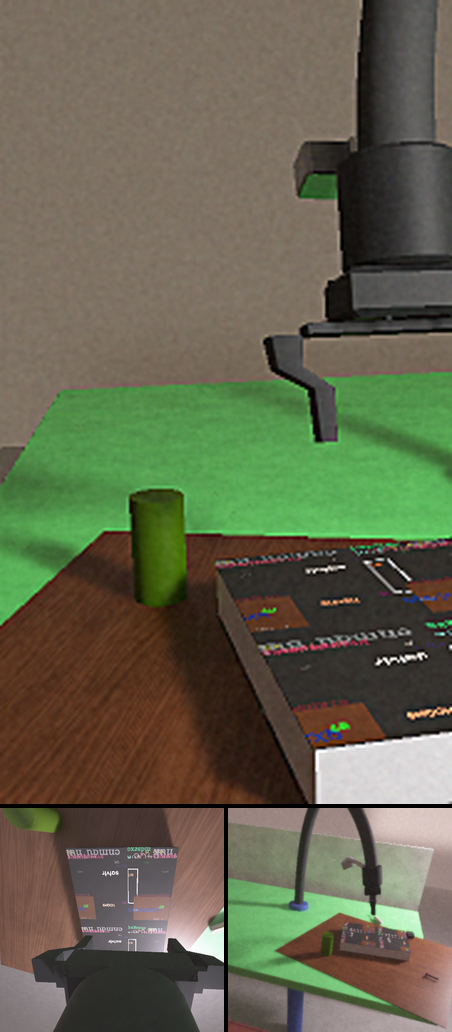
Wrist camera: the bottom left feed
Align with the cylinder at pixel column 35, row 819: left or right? left
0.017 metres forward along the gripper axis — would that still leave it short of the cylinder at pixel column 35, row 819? yep
